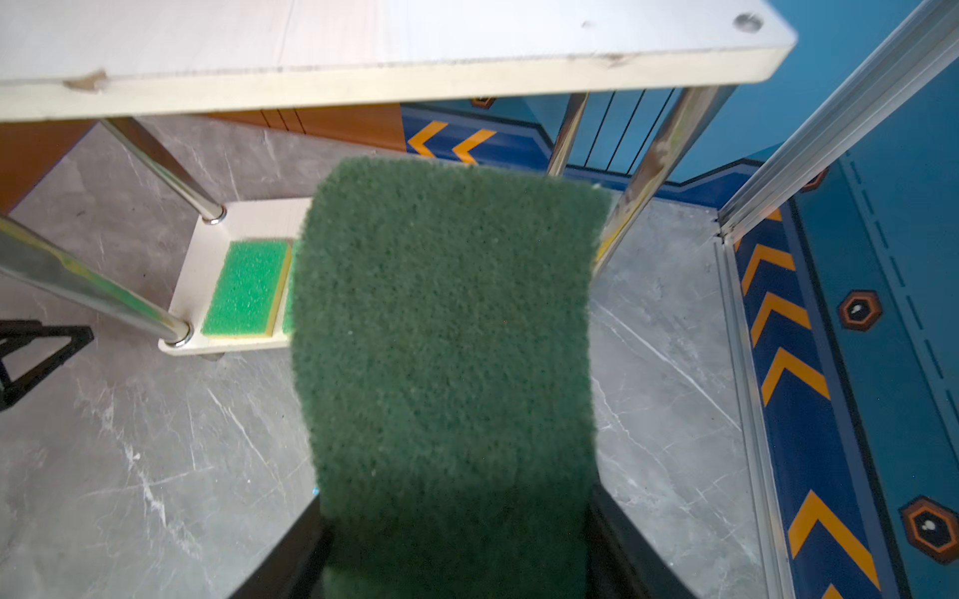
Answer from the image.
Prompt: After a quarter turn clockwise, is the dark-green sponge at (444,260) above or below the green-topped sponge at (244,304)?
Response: below

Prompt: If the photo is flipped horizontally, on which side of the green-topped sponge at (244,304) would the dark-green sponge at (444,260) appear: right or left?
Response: left

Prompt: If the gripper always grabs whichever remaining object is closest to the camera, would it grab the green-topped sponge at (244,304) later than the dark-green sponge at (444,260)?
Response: yes

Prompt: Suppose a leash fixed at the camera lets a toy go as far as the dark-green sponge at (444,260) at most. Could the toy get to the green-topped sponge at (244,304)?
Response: no

